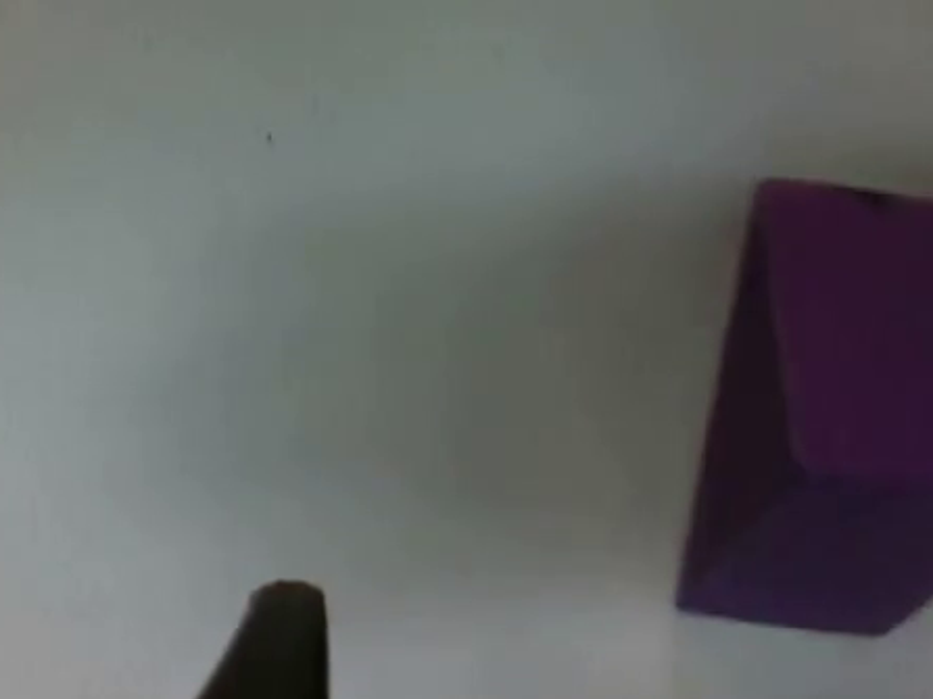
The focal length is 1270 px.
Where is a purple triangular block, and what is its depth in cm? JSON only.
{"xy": [840, 407], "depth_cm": 14.9}
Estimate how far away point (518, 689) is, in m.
0.179
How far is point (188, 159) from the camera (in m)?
0.166
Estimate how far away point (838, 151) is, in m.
0.171
